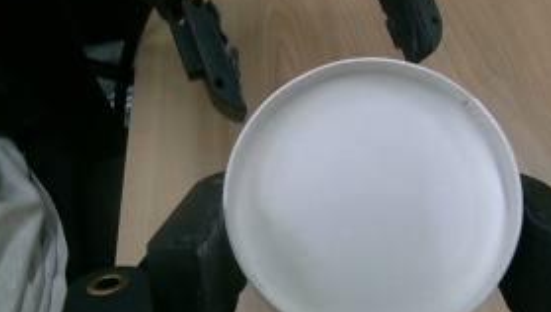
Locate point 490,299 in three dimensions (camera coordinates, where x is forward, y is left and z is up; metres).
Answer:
(0.182, -0.098, -0.065)

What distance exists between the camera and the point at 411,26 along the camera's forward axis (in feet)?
0.524

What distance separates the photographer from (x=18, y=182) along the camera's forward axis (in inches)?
12.71

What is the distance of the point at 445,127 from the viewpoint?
0.259 ft

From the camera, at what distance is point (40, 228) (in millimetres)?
305

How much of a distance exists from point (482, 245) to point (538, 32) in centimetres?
24.1

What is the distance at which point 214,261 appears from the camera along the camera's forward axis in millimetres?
75

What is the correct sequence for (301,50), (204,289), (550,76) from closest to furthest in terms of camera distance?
1. (204,289)
2. (550,76)
3. (301,50)

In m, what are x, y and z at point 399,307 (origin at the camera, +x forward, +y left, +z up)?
(0.072, -0.022, -0.027)

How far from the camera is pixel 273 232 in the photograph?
0.263ft

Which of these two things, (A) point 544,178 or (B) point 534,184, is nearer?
(B) point 534,184

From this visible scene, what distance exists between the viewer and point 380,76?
83 mm

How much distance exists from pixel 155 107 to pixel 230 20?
97 mm

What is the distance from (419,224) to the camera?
0.076 m

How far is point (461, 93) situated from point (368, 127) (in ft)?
0.061

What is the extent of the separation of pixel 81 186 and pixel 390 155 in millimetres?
333

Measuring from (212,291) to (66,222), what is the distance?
0.284 m

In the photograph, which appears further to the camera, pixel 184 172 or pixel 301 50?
pixel 301 50

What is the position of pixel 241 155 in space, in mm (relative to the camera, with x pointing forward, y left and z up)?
(84, 6, 0)

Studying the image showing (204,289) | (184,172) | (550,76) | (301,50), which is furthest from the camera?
(301,50)

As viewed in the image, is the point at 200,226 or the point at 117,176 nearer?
the point at 200,226

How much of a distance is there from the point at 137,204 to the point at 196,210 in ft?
0.742

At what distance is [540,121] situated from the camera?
22.1cm
